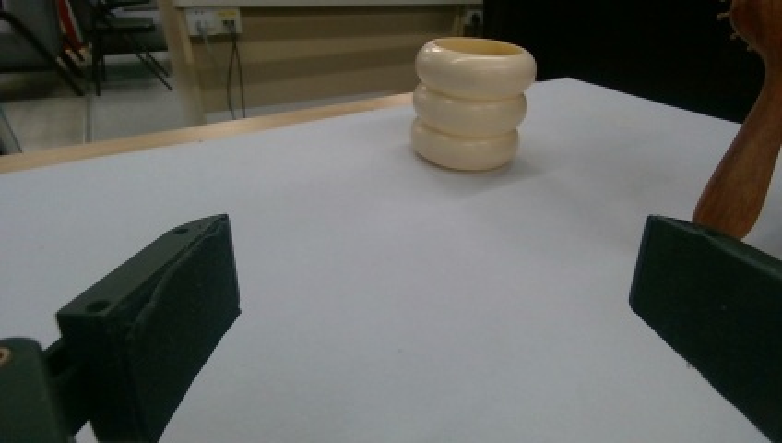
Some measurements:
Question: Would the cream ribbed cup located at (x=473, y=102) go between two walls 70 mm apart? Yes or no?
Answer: No.

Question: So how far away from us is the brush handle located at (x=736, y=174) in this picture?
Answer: 226 mm.

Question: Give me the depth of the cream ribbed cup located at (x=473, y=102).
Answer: 330 mm.

